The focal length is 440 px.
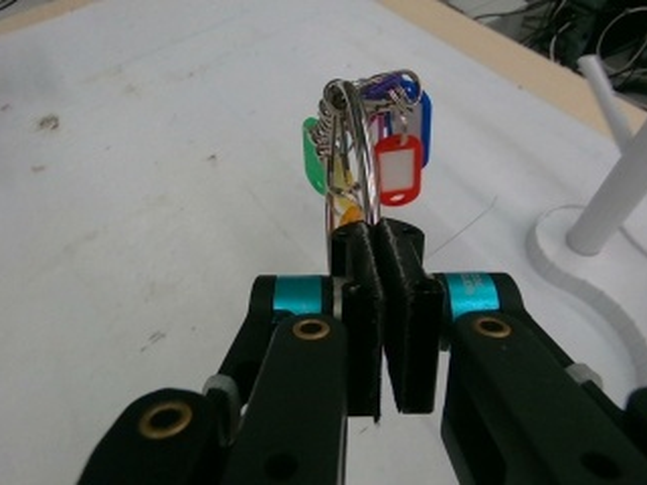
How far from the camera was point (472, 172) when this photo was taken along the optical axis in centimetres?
31.4

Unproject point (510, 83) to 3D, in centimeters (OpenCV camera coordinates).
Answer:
(15.7, -13.4, 36.6)

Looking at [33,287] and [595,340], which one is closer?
[595,340]

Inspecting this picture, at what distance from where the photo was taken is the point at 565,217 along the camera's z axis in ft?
0.901

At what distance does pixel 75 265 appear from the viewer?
28.4 centimetres

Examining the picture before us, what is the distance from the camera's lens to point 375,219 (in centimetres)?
12.2

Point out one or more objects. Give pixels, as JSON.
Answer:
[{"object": "ring", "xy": [358, 152]}]

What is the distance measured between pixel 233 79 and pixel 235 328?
0.786 feet

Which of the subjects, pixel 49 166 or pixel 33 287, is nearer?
pixel 33 287

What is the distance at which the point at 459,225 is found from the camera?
288mm

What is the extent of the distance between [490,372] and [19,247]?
0.327 metres

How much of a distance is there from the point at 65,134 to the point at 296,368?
37.9 cm

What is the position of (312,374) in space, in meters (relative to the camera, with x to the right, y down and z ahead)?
(-0.002, 0.018, 0.061)

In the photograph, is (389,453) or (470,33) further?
(470,33)

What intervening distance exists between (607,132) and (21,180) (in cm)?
44.4

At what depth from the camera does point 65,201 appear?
12.49 inches

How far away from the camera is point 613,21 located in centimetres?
136.9

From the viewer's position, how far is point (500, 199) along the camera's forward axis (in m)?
0.299
